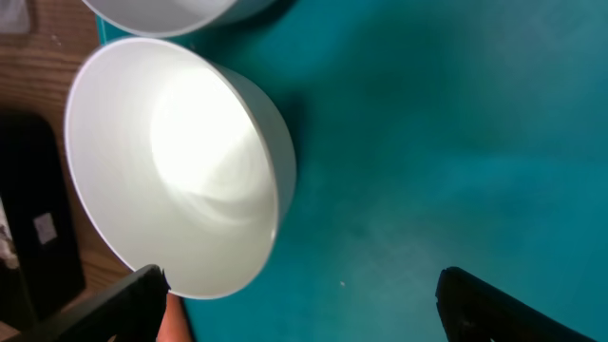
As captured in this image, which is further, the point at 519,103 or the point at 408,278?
the point at 408,278

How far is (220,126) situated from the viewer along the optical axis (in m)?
0.163

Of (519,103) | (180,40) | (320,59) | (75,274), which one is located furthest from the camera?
(75,274)

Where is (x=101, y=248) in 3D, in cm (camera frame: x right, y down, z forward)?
(-16.7, 6.5, 25.4)

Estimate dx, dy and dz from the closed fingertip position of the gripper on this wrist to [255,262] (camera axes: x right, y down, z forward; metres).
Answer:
(-0.020, 0.006, 0.041)

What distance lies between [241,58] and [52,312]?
26.8cm

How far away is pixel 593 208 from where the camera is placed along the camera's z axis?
11.9 cm

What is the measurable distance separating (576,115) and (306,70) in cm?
10.9

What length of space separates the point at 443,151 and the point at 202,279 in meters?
0.129

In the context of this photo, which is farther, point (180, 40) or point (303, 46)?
point (180, 40)

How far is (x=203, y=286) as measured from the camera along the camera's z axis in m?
0.150

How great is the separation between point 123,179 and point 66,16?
0.394 feet

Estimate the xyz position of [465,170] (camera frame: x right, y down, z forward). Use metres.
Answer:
(0.071, 0.000, 0.133)

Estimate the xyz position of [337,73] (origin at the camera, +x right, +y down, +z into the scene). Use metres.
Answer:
(0.017, -0.044, 0.142)

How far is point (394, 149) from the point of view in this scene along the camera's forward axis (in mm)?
142

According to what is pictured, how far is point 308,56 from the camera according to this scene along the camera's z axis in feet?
0.474

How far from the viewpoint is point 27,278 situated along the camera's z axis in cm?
23.2

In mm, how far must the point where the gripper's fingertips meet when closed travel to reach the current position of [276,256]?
92

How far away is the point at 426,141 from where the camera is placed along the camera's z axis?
0.136 meters

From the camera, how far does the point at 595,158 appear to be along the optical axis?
115mm

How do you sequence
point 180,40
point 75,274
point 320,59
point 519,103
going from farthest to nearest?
point 75,274 → point 180,40 → point 320,59 → point 519,103

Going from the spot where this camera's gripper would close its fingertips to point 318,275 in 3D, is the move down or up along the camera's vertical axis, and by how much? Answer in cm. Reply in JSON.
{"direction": "down", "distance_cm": 2.6}

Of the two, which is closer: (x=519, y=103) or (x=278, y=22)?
(x=519, y=103)

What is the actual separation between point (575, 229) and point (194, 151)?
0.183 m

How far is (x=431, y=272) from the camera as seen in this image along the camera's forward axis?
0.495 ft

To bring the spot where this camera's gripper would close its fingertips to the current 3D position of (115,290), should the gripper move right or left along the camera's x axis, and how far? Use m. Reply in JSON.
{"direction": "left", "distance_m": 0.044}

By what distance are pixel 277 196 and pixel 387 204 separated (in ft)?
0.206
